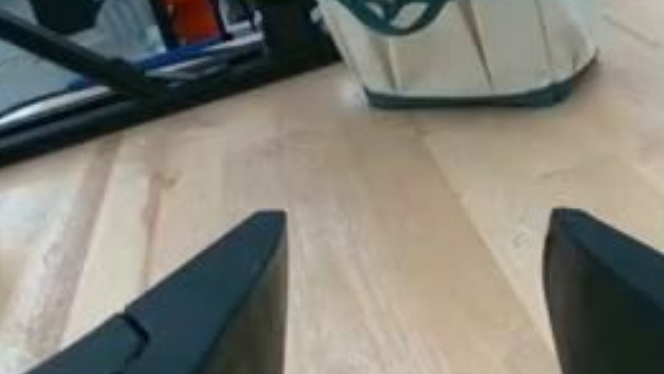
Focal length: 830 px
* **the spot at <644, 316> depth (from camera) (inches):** 3.1
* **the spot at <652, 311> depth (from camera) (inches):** 3.0
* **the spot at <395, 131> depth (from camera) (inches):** 23.0
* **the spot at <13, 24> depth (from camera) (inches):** 27.8
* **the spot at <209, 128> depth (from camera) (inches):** 27.4
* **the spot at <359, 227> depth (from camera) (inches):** 19.1
